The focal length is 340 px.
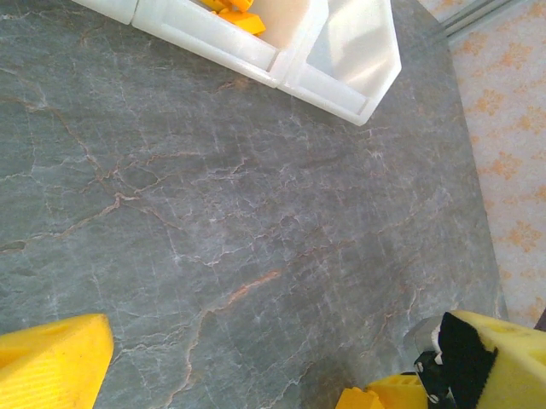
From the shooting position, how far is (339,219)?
34.1 centimetres

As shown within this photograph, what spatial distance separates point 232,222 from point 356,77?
220mm

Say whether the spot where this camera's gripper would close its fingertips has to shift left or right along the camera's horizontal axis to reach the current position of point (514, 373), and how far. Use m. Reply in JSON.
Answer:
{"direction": "right", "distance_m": 0.047}

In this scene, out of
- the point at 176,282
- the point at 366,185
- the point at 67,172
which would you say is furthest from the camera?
the point at 366,185

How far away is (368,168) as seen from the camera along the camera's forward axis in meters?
0.396

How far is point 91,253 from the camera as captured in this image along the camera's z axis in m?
0.191

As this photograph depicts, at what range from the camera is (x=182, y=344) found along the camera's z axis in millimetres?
212

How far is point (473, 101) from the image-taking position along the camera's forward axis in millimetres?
708

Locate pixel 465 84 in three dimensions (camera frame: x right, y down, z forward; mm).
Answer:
(430, -264, 727)

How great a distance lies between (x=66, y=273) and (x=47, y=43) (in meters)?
0.137

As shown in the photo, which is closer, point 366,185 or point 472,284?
point 366,185

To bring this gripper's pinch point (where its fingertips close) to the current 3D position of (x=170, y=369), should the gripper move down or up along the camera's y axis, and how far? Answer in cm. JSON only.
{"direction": "down", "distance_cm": 6.6}

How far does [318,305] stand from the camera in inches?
11.62

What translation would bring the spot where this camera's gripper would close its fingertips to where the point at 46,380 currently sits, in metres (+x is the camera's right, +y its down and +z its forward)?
(-0.048, 0.002, -0.024)

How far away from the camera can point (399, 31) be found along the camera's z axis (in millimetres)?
555

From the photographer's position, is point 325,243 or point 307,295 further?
point 325,243

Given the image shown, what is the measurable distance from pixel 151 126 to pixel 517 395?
23.0 cm

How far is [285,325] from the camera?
0.267 m

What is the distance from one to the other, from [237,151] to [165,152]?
0.205 feet

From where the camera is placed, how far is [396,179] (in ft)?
1.421

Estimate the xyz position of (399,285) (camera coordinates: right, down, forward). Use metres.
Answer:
(0.150, 0.093, 0.384)

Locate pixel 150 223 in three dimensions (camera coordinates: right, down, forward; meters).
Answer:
(-0.076, 0.012, 0.216)

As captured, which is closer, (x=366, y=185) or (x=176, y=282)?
(x=176, y=282)

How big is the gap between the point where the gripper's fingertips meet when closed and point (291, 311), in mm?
189

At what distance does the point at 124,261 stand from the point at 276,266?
0.121 metres

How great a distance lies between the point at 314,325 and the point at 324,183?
0.136 meters

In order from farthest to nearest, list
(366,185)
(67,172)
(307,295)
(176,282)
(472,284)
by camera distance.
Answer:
(472,284), (366,185), (307,295), (176,282), (67,172)
